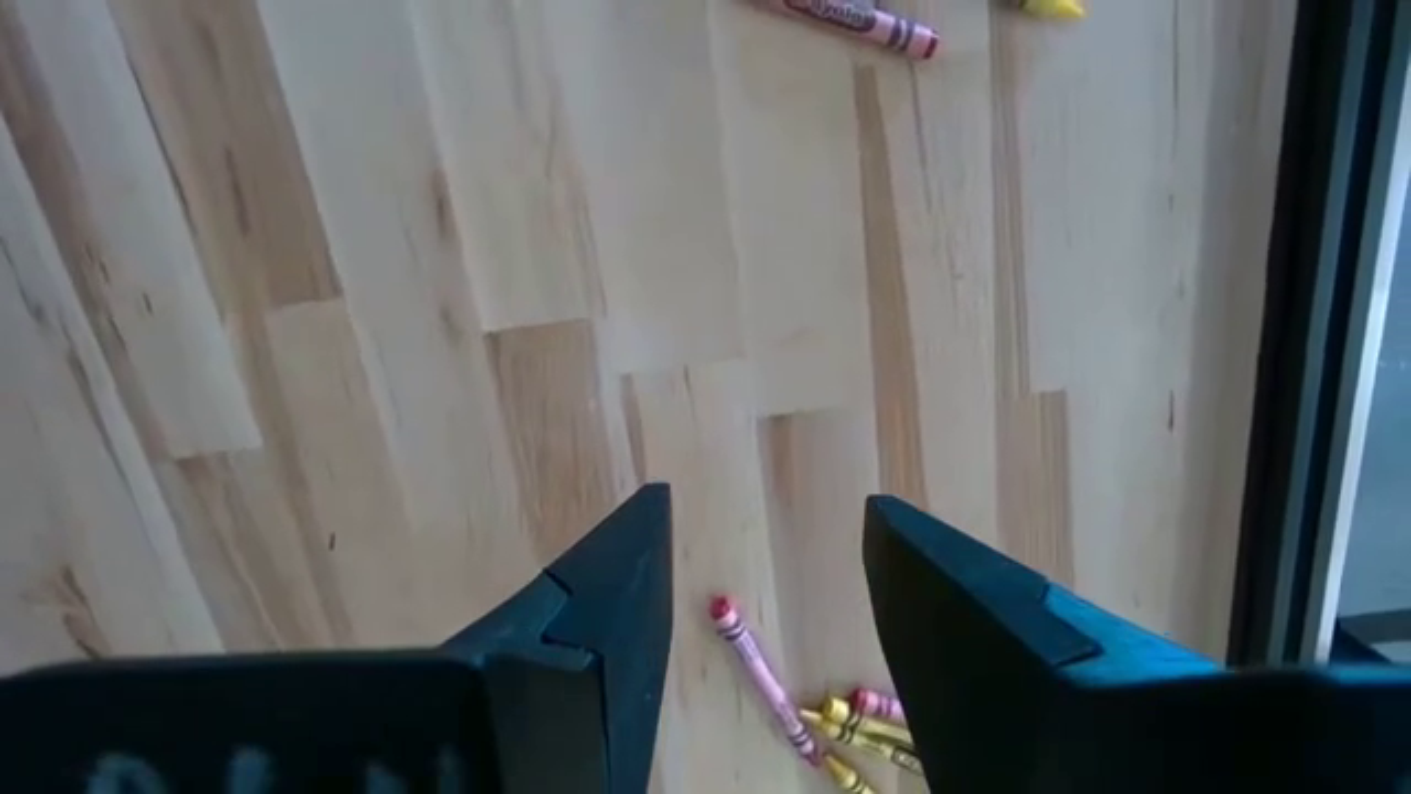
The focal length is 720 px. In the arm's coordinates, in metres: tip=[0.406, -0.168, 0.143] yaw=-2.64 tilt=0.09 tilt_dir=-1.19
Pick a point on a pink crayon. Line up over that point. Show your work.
Pink crayon: at (733, 629)
Going straight down, the gripper lands at: (743, 340)
Error right in the image: about -0.002 m
Error up in the image: about -0.119 m
Image right, in the arm's axes = (cos(yaw), sin(yaw)) = (cos(-2.64), sin(-2.64)) = (-0.877, -0.481)
Image up, in the arm's axes = (-sin(yaw), cos(yaw)) = (0.481, -0.877)
Move = error right * image right + error up * image up = -0.002 * (-0.877, -0.481) + (-0.119) * (0.481, -0.877) = (-0.055, 0.105) m
New position = tip + move = (0.406, -0.168) + (-0.055, 0.105) = (0.351, -0.063) m
Distance to move = sqrt((-0.055)^2 + 0.105^2) = 0.119 m
Lined up before the move (within 0.02 m)? 0.119 >= 0.02, so no
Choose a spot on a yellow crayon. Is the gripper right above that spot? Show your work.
Yellow crayon: at (889, 750)
Going straight down, the gripper lands at: (743, 340)
Error right in the image: about 0.066 m
Error up in the image: about -0.180 m
Image right, in the arm's axes = (cos(yaw), sin(yaw)) = (cos(-2.64), sin(-2.64)) = (-0.877, -0.481)
Image up, in the arm's axes = (-sin(yaw), cos(yaw)) = (0.481, -0.877)
Move = error right * image right + error up * image up = 0.066 * (-0.877, -0.481) + (-0.180) * (0.481, -0.877) = (-0.144, 0.126) m
New position = tip + move = (0.406, -0.168) + (-0.144, 0.126) = (0.262, -0.042) m
Distance to move = sqrt((-0.144)^2 + 0.126^2) = 0.191 m
Lined up (within 0.02 m)? 0.191 >= 0.02, so no
